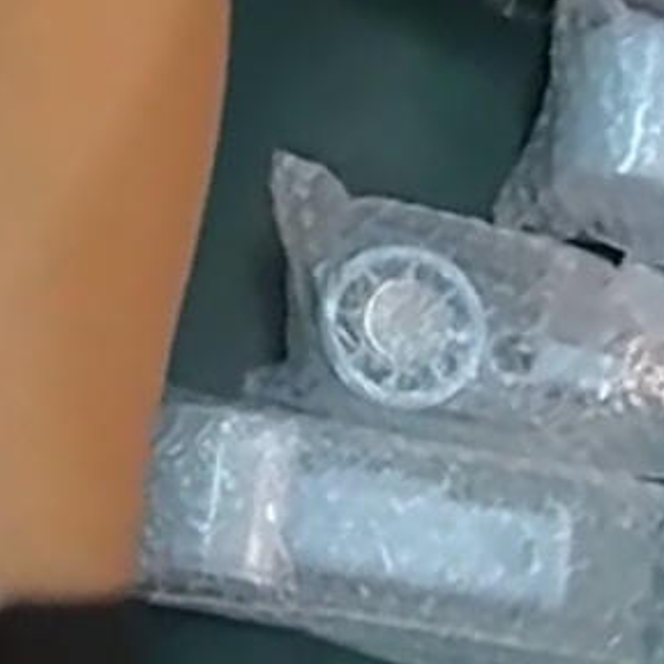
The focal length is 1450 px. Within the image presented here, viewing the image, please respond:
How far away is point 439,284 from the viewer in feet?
1.662

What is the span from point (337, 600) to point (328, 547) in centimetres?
1.9

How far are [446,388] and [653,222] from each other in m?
0.108

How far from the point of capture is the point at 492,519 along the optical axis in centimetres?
49.6

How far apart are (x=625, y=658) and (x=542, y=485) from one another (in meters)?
0.067

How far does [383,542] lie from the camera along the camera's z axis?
0.489m

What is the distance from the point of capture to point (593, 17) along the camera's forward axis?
21.39 inches

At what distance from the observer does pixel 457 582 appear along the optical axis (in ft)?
1.619

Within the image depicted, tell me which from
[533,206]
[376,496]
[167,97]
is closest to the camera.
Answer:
[167,97]

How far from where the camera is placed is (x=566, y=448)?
1.658 ft

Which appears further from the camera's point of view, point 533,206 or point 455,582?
point 533,206

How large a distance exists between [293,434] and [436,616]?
0.257 feet

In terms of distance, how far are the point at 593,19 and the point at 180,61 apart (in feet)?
0.857

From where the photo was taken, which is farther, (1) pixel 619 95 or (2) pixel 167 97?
(1) pixel 619 95

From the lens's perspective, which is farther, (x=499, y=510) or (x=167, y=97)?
(x=499, y=510)

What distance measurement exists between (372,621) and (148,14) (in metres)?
0.250

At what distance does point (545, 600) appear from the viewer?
0.504 m

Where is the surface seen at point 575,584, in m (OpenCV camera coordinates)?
(0.082, 0.086, 0.501)

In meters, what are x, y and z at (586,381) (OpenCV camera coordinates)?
(0.086, 0.017, 0.502)

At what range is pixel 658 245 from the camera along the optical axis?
551 millimetres

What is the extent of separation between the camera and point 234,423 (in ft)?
1.604

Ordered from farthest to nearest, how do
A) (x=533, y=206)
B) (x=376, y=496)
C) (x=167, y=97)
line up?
(x=533, y=206) > (x=376, y=496) > (x=167, y=97)

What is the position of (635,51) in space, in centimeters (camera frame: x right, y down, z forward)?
(10.8, -10.0, 53.7)
